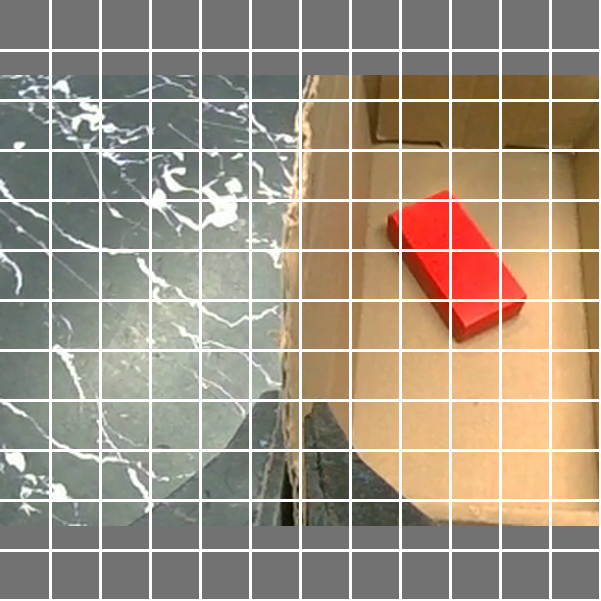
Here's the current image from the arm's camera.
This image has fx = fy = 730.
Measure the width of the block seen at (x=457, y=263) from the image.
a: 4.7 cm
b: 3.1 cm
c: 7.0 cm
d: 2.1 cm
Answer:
b: 3.1 cm
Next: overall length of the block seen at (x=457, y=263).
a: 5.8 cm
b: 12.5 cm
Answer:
a: 5.8 cm
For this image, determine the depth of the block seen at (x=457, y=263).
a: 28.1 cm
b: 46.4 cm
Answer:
a: 28.1 cm
